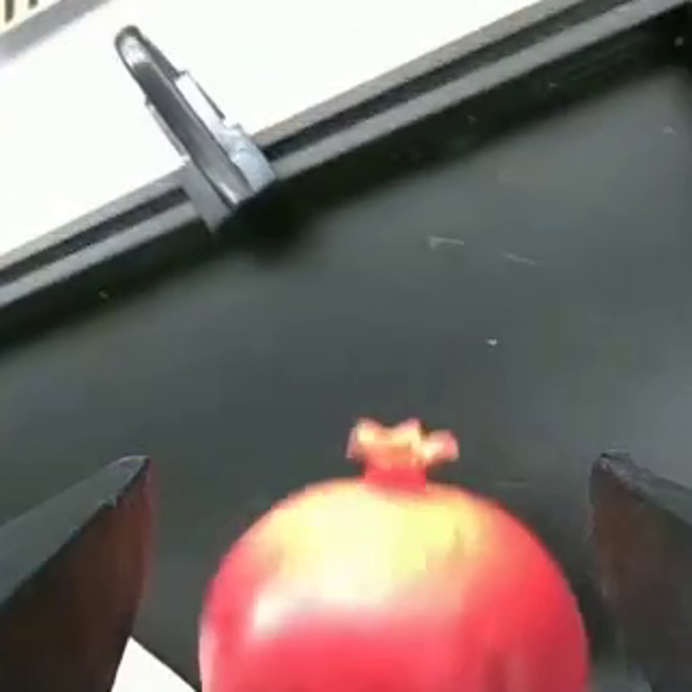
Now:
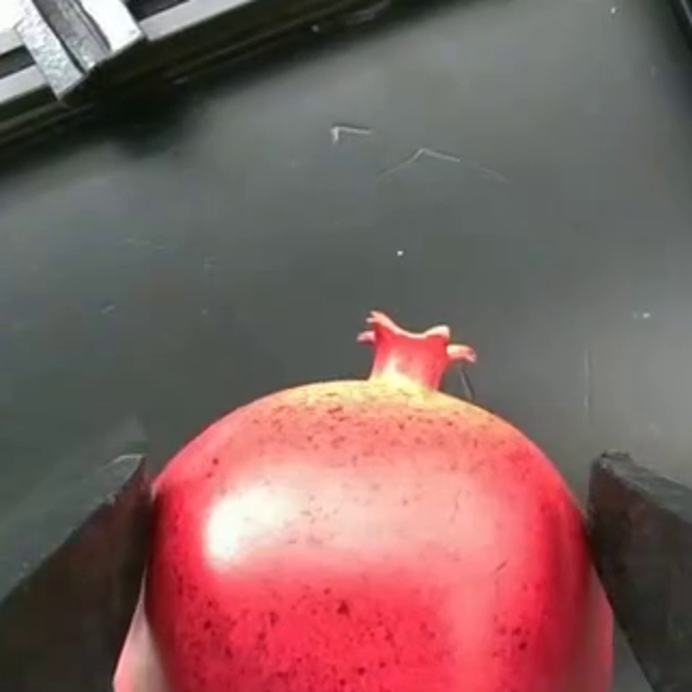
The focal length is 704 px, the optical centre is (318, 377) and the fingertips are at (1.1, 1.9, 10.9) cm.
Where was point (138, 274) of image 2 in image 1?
[265, 364]
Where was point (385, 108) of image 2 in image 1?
[471, 219]
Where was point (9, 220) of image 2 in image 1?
[164, 322]
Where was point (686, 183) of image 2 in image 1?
out of view
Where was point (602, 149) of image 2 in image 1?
[665, 248]
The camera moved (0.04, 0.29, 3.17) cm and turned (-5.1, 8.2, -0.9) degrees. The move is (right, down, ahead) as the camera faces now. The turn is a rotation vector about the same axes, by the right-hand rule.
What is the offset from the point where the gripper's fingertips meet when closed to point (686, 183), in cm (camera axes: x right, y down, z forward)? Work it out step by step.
In image 1: out of view, so can't triangulate
Depth by eye ≈ 14.9 cm
Right of the camera = (x − centre x) × depth / focal length = (686 − 318) × 14.9 / 704 = 7.8 cm
Down from the camera = (y − centre y) × depth / focal length = (183 − 377) × 14.9 / 704 = -4.1 cm
From the fingertips = (right, down, depth) − fingertips = (7.8, -4.1, 14.9) − (1.1, 1.9, 10.9) = (6.7, -6.0, 4.0) cm
Between the fingers? no
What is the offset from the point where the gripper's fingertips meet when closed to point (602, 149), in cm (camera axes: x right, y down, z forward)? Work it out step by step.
In image 1: (665, 248)
Lens distortion: small
Without the rotation = (665, 248) rotated by (5.1, -8.2, 0.9) degrees = (555, 196)
Shift in x = 555 − 602 = -47 px
Pixels from centre = 555 − 318 = 237 px
Depth = (focal length × move right − pixels from centre × move ahead) / shift = (704 × 0.04 − 237 × 3.17) / (-47) = (28.16 − 751.29) / (-47) = -723.13 / (-47) = 15.4 cm
Right of the camera = (x − centre x) × depth / focal length = (602 − 318) × 15.4 / 704 = 6.2 cm
Down from the camera = (y − centre y) × depth / focal length = (149 − 377) × 15.4 / 704 = -5.0 cm
From the fingertips = (right, down, depth) − fingertips = (6.2, -5.0, 15.4) − (1.1, 1.9, 10.9) = (5.1, -6.9, 4.5) cm
Between the fingers? no
